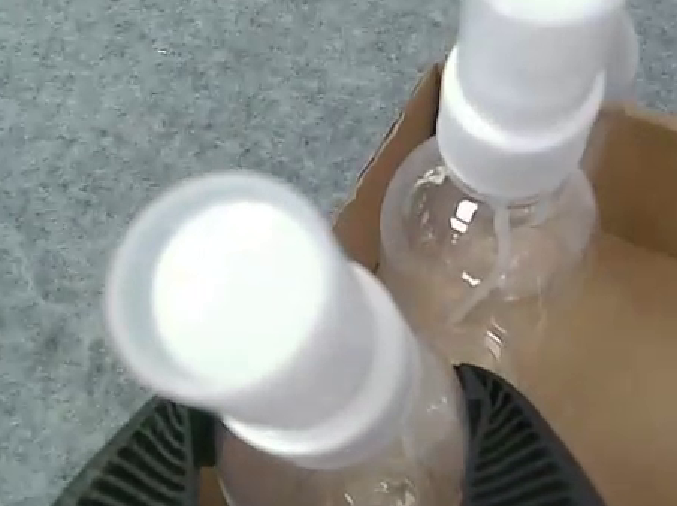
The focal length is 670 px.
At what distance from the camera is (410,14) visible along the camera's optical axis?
353 mm

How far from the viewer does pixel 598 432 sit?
0.818 ft

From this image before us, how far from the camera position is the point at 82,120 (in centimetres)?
32.2

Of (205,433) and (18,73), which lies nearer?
(205,433)

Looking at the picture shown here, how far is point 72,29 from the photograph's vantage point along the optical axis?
0.352 m

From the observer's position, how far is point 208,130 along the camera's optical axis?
317 millimetres

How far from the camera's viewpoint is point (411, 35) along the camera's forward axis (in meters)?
0.343

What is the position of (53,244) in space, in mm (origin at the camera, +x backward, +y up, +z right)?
(-287, 4, -120)

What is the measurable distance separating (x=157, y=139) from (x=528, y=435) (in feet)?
0.831

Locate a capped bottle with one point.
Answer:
(241, 290)

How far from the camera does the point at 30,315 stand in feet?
0.888

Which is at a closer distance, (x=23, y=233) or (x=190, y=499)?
(x=190, y=499)

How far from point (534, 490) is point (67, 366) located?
0.209 metres

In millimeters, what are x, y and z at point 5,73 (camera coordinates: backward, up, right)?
(-340, 89, -164)

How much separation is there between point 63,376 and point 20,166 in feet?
0.360

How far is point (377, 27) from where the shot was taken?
34.7 centimetres

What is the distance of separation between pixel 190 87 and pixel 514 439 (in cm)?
27.1
